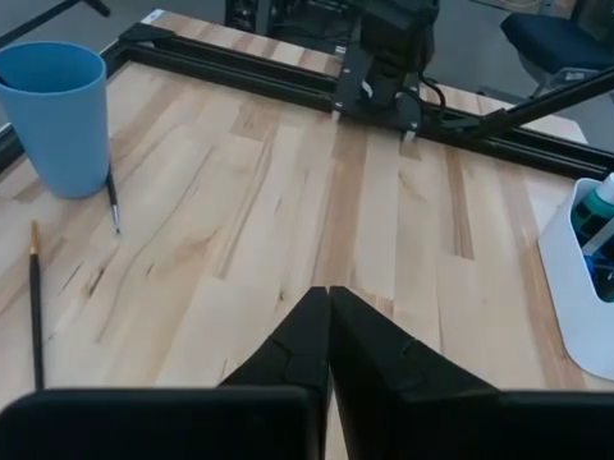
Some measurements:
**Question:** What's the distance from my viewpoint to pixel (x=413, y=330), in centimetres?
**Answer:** 37.2

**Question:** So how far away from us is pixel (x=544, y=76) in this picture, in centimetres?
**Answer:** 197.7

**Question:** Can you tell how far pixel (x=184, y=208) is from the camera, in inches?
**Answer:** 16.3

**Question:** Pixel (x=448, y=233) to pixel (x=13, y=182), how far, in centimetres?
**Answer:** 45.4

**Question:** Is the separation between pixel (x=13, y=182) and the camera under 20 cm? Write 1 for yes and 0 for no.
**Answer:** 0

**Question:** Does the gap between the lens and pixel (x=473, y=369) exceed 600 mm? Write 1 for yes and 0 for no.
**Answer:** 0

